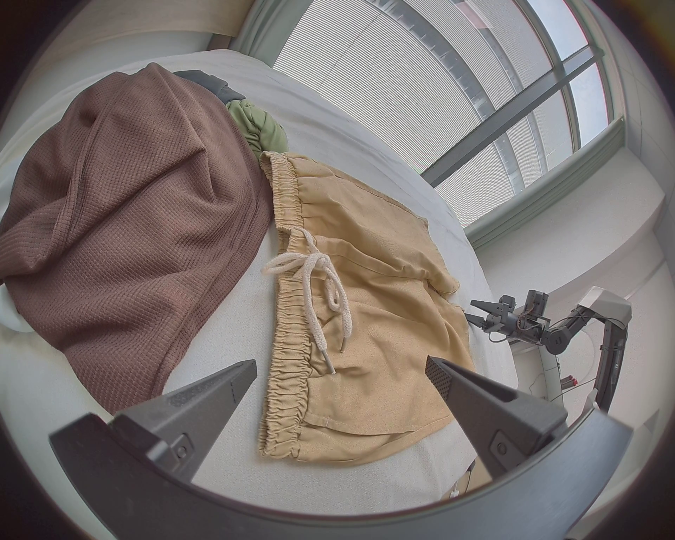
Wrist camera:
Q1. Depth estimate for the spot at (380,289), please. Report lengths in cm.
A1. approx. 22.3 centimetres

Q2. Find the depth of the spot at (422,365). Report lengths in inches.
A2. approx. 9.1 inches

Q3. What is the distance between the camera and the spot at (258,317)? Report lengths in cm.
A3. approx. 14.1 centimetres

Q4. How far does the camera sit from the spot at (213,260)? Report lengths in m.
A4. approx. 0.124 metres

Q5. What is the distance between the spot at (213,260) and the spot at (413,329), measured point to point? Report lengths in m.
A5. approx. 0.264 metres

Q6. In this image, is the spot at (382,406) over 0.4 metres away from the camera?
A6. nope

